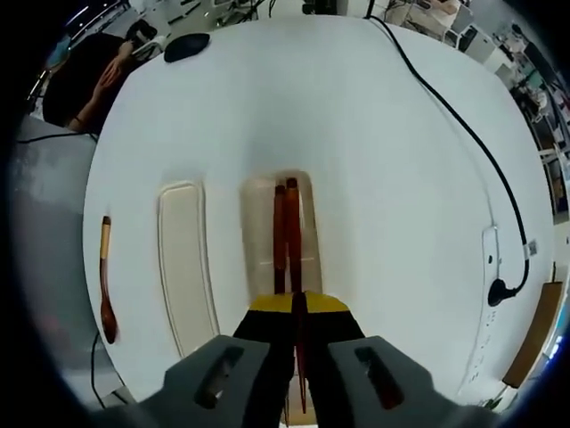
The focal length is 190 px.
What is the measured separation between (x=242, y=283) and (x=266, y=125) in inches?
5.58

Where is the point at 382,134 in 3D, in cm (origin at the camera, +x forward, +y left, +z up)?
(16.0, -8.6, 7.3)

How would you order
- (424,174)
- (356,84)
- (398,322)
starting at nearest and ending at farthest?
1. (398,322)
2. (424,174)
3. (356,84)

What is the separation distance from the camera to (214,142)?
6.47 inches

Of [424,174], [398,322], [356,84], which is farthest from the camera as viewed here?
[356,84]

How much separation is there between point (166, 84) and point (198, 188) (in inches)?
8.39

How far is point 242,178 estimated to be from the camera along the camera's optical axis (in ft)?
0.510

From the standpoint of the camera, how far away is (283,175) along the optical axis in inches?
6.04

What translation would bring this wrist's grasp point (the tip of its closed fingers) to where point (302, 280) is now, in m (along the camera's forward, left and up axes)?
(0.005, 0.005, 0.002)

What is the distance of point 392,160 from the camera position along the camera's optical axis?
154 mm

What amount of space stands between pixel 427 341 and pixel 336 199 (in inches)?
6.92

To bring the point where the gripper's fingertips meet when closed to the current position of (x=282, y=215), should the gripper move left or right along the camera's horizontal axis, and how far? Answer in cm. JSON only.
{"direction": "left", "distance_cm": 2.0}

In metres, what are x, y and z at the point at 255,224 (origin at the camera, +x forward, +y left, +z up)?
(0.145, 0.031, -0.012)

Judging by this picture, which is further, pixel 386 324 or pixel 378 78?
pixel 378 78

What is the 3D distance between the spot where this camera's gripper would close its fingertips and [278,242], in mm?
39

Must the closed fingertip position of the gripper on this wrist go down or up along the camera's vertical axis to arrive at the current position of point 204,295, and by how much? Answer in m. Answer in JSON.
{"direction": "down", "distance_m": 0.019}

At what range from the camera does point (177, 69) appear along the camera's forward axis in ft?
0.657

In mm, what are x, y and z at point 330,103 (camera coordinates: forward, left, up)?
(168, -37, 107)

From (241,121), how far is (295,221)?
0.372ft

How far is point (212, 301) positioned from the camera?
135mm

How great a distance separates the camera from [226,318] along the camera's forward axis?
0.434ft

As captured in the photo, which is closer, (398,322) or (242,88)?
(398,322)

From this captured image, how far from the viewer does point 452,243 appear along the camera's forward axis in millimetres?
136

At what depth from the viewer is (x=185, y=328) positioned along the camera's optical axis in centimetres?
13.0

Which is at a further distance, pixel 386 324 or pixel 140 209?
pixel 140 209

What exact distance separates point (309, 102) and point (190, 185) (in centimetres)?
14.2

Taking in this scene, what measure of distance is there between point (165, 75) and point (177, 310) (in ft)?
1.138
